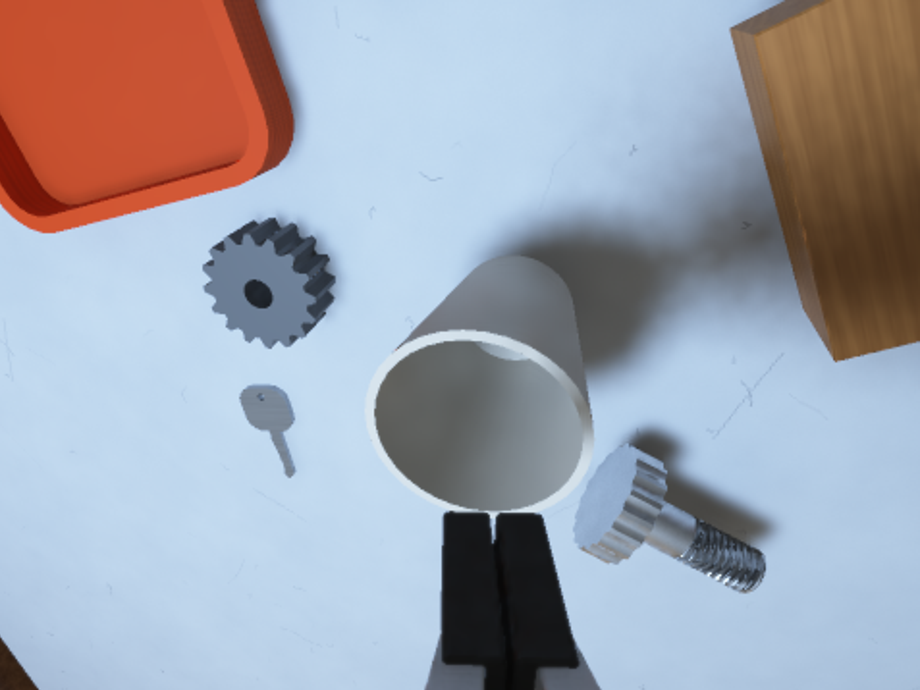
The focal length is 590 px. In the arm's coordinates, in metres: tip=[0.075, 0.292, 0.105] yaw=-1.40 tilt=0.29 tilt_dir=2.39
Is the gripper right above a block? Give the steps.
Block: pixel (843, 159)
Where the gripper would land: (551, 284)
Error right in the picture ≈ 0.069 m
Error up in the picture ≈ 0.058 m
Picture right, in the arm's axes = (cos(yaw), sin(yaw)) = (cos(-1.40), sin(-1.40)) = (0.170, -0.985)
Picture up, in the arm's axes = (-sin(yaw), cos(yaw)) = (0.985, 0.170)
Move = error right · picture right + error up · picture up = 0.069 · (0.170, -0.985) + 0.058 · (0.985, 0.170) = (0.069, -0.058) m
Goal = tip + move = (0.075, 0.292) + (0.069, -0.058) = (0.144, 0.234) m
Length of the move = √(0.069² + (-0.058)²) = 0.090 m
Lined up (within 0.02 m)? 0.090 ≥ 0.02, so no
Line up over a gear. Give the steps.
Gear: pixel (280, 270)
Where the gripper would land: (551, 284)
Error right in the picture ≈ -0.105 m
Error up in the picture ≈ 0.000 m
Picture right, in the arm's axes = (cos(yaw), sin(yaw)) = (cos(-1.40), sin(-1.40)) = (0.170, -0.985)
Picture up, in the arm's axes = (-sin(yaw), cos(yaw)) = (0.985, 0.170)
Move = error right · picture right + error up · picture up = -0.105 · (0.170, -0.985) + 0.000 · (0.985, 0.170) = (-0.018, 0.103) m
Goal = tip + move = (0.075, 0.292) + (-0.018, 0.103) = (0.057, 0.395) m
Length of the move = √((-0.018)² + 0.103²) = 0.105 m
Lined up before moving (within 0.02 m)? 0.105 ≥ 0.02, so no
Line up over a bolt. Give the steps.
Bolt: pixel (633, 509)
Where the gripper would land: (551, 284)
Error right in the picture ≈ 0.042 m
Error up in the picture ≈ -0.071 m
Picture right, in the arm's axes = (cos(yaw), sin(yaw)) = (cos(-1.40), sin(-1.40)) = (0.170, -0.985)
Picture up, in the arm's axes = (-sin(yaw), cos(yaw)) = (0.985, 0.170)
Move = error right · picture right + error up · picture up = 0.042 · (0.170, -0.985) + (-0.071) · (0.985, 0.170) = (-0.063, -0.053) m
Goal = tip + move = (0.075, 0.292) + (-0.063, -0.053) = (0.012, 0.239) m
Length of the move = √((-0.063)² + (-0.053)²) = 0.082 m
Lined up before moving (within 0.02 m)? 0.082 ≥ 0.02, so no
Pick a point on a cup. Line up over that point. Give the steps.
Cup: pixel (488, 396)
Where the gripper would land: (551, 284)
Error right in the picture ≈ -0.018 m
Error up in the picture ≈ -0.039 m
Picture right, in the arm's axes = (cos(yaw), sin(yaw)) = (cos(-1.40), sin(-1.40)) = (0.170, -0.985)
Picture up, in the arm's axes = (-sin(yaw), cos(yaw)) = (0.985, 0.170)
Move = error right · picture right + error up · picture up = -0.018 · (0.170, -0.985) + (-0.039) · (0.985, 0.170) = (-0.041, 0.011) m
Goal = tip + move = (0.075, 0.292) + (-0.041, 0.011) = (0.034, 0.303) m
Length of the move = √((-0.041)² + 0.011²) = 0.042 m
Lined up before moving (within 0.02 m)? 0.042 ≥ 0.02, so no
